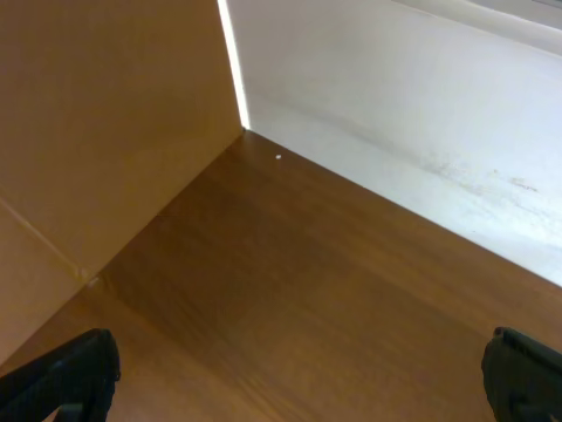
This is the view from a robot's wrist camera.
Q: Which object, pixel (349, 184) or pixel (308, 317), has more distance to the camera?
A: pixel (349, 184)
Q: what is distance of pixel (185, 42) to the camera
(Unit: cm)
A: approximately 62.2 cm
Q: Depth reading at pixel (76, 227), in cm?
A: approximately 60.7 cm
